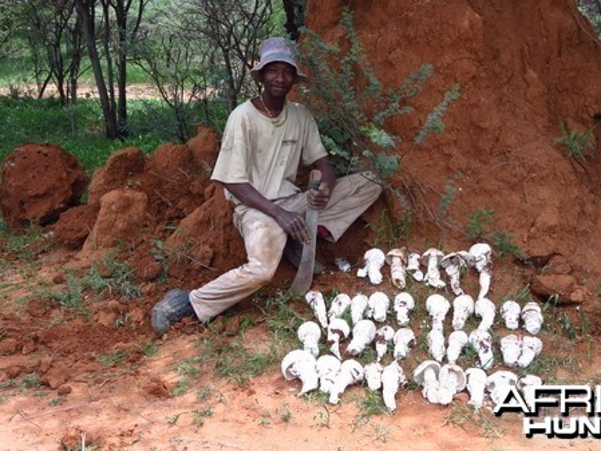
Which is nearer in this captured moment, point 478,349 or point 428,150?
point 478,349

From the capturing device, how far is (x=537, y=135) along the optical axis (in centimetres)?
508

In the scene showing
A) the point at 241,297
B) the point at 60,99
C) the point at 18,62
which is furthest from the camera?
the point at 18,62

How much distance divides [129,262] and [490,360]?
260 centimetres

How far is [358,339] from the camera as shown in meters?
4.23

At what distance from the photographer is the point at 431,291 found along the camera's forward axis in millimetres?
4614

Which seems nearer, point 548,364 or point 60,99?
point 548,364

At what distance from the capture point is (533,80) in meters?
5.18

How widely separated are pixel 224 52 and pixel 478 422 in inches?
237

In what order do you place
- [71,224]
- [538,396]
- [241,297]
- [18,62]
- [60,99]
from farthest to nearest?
[18,62] → [60,99] → [71,224] → [241,297] → [538,396]

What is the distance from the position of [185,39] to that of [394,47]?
17.8 ft

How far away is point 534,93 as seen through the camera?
5.17 meters

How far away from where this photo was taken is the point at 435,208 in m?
4.94

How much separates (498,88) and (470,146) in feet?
1.48

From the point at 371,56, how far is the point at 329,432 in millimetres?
2594

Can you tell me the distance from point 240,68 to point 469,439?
6.88 meters

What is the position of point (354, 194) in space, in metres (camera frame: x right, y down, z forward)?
(0.33, -0.19, 4.95)

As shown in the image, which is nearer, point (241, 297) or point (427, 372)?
point (427, 372)

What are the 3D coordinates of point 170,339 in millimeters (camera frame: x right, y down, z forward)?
(-729, 640, 4594)

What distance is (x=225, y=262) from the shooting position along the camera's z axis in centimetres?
524

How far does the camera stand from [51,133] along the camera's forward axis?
11.2 m

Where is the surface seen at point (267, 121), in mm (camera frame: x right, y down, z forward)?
(-193, -605, 4710)

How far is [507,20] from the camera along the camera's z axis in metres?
5.23
